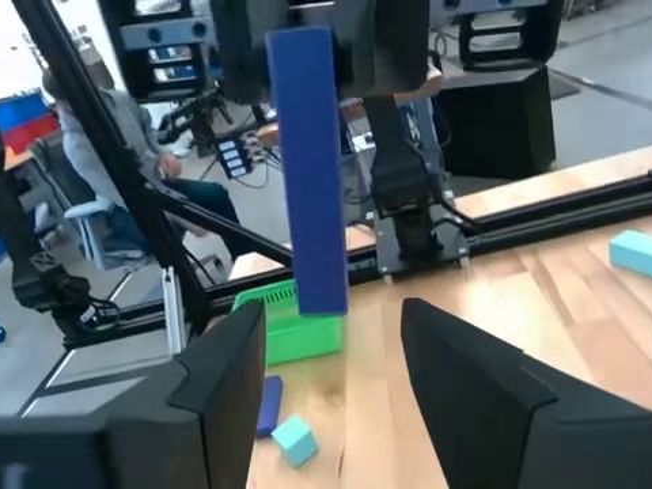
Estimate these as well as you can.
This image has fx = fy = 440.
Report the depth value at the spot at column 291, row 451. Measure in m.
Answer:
roughly 0.411 metres
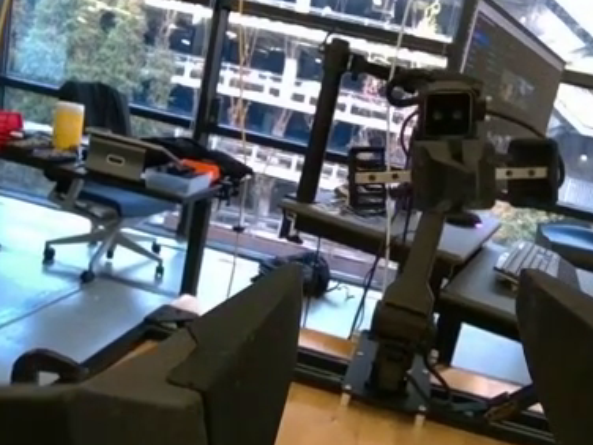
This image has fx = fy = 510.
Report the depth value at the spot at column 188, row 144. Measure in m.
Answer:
roughly 2.481 metres
